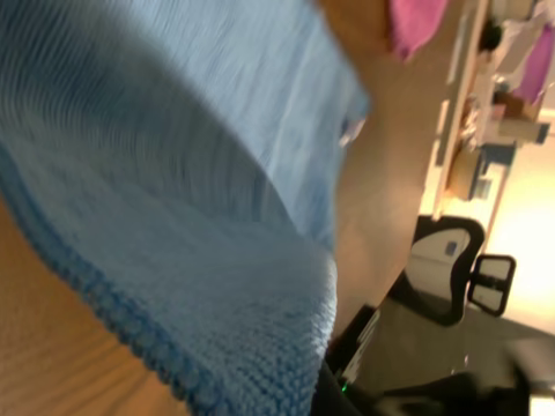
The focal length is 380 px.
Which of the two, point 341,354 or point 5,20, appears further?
point 341,354

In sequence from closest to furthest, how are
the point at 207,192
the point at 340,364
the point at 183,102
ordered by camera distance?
the point at 183,102 < the point at 207,192 < the point at 340,364

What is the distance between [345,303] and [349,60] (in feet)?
1.096

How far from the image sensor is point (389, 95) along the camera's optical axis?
1.509 feet

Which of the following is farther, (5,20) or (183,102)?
(183,102)

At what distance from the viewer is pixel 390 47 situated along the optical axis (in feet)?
1.368

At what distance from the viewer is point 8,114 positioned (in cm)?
11.1

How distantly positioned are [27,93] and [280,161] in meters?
0.158

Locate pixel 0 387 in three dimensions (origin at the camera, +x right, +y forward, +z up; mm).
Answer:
(-100, 133, -65)

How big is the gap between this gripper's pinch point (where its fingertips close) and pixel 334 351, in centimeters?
47.8

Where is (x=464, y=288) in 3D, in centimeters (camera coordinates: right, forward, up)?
(92.5, 185.6, -39.8)

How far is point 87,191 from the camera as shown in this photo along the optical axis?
4.98 inches

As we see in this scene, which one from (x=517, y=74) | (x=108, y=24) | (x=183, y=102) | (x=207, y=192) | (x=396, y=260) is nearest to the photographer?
(x=108, y=24)

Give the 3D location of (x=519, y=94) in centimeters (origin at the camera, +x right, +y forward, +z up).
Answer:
(112.0, 172.8, 52.7)

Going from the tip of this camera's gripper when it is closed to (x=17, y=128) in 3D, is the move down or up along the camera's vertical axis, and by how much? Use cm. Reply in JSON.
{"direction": "up", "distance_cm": 5.8}

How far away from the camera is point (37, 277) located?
134mm

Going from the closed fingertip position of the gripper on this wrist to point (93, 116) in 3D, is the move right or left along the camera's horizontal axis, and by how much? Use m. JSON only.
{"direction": "left", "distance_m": 0.064}

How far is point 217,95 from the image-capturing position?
0.607 ft

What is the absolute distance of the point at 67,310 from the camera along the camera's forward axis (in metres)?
0.149

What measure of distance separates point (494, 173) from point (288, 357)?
195.4 centimetres

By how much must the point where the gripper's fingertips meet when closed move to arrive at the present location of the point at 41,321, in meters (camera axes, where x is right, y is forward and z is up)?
(-0.088, 0.045, -0.009)

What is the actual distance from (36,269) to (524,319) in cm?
415.2

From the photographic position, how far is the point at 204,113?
0.590ft

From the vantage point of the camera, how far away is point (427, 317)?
1899 mm

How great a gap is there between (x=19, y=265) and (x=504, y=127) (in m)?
2.026

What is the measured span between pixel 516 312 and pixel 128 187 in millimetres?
4097

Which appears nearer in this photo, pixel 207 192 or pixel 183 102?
pixel 183 102
